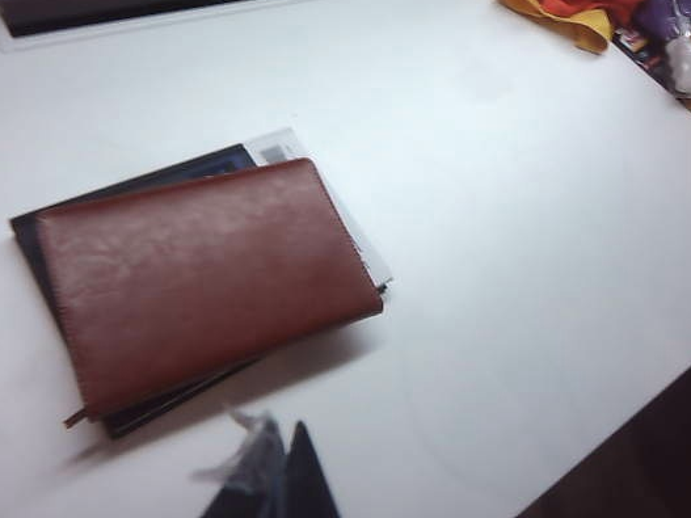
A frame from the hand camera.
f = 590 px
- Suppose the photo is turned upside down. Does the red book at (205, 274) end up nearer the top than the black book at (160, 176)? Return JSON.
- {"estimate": "yes"}
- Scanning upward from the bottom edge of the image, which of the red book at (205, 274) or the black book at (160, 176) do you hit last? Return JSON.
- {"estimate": "the black book"}
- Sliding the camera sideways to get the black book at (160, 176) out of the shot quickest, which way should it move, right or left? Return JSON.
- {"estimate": "right"}
